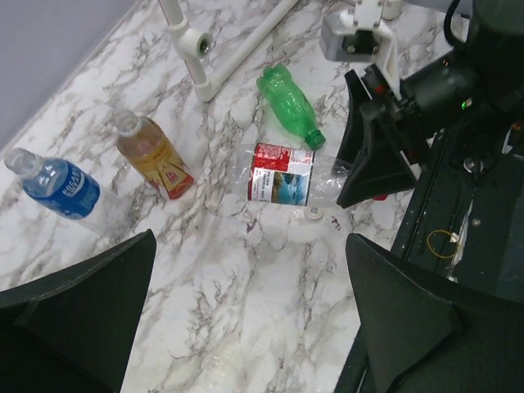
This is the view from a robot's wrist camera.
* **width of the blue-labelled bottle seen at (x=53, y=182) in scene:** 2.5 inches
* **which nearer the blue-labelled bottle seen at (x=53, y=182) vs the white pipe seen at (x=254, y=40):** the blue-labelled bottle
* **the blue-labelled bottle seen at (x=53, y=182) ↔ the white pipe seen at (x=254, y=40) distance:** 18.3 inches
